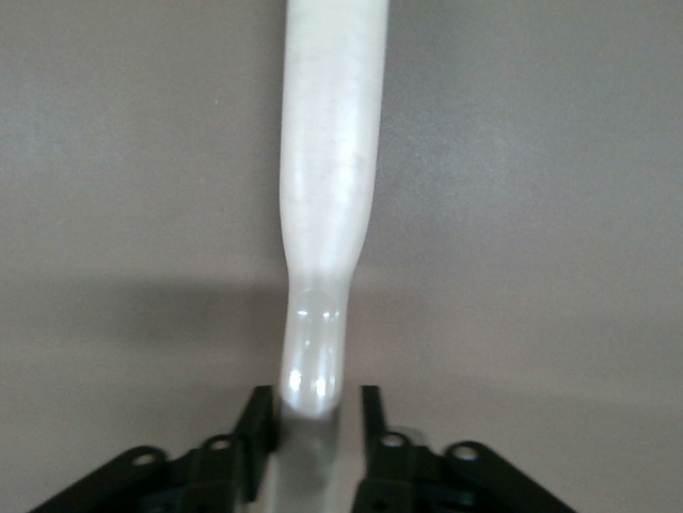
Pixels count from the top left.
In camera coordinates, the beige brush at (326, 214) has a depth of 16.3 cm.
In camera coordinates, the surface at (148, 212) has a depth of 20.7 cm.
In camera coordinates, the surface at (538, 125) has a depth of 20.2 cm.
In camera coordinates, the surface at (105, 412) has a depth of 21.5 cm.
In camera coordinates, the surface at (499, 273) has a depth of 20.9 cm.
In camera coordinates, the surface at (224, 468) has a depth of 10.6 cm.
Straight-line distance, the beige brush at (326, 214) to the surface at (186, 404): 13.1 cm.
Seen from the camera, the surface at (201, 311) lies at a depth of 21.1 cm.
